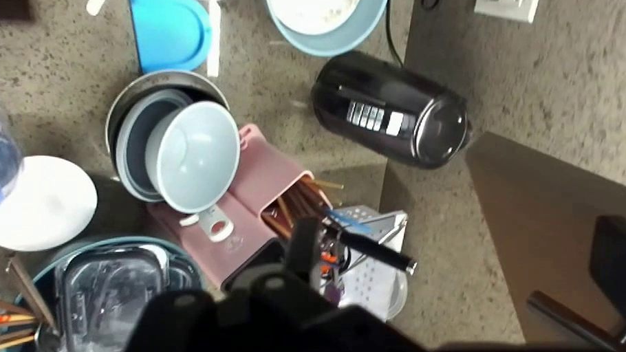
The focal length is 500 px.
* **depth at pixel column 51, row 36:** 650 mm
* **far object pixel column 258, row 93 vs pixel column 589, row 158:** pixel column 258, row 93
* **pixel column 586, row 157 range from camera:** 691 mm
